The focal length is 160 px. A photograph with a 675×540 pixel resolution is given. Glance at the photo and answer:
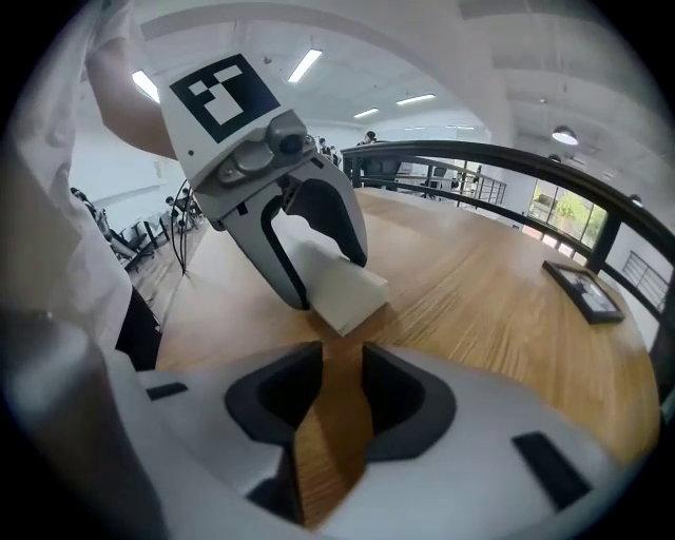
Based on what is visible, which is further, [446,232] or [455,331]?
[446,232]

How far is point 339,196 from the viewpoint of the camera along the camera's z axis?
5.40 inches

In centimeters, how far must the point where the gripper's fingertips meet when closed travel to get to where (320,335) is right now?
2.3

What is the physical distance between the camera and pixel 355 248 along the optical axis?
5.96 inches

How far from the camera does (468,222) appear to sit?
1.164 ft

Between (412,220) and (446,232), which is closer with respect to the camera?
(446,232)

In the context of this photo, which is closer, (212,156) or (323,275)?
(212,156)

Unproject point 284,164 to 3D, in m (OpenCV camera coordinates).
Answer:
(-0.043, -0.079, 0.107)

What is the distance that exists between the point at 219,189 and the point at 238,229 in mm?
33

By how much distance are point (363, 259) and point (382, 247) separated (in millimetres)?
110

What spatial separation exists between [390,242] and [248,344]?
24.8 centimetres

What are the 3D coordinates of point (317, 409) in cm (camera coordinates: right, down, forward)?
(-1.3, 8.9, 8.0)

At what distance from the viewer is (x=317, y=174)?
12.8 cm

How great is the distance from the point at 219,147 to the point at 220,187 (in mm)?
29

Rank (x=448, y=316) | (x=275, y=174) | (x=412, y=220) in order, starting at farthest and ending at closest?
(x=412, y=220)
(x=448, y=316)
(x=275, y=174)

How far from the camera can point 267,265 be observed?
0.11 metres

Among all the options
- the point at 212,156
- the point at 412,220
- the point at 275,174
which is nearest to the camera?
the point at 212,156

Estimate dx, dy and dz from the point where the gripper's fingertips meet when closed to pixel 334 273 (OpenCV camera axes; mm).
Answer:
(3, -47, 37)

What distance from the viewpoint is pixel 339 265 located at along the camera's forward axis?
0.15 m

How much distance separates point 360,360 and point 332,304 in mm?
48

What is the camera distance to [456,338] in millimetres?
112

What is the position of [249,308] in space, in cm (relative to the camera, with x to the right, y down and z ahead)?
(-9.6, 4.4, 15.4)

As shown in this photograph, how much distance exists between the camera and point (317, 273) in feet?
0.49

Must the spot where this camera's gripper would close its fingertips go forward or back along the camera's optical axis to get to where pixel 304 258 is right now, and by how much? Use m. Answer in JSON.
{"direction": "forward", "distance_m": 0.062}

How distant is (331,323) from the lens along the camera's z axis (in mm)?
119

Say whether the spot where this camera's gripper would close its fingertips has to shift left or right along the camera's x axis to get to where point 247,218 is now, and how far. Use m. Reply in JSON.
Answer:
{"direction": "left", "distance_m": 0.058}

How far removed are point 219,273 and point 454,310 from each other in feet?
1.01
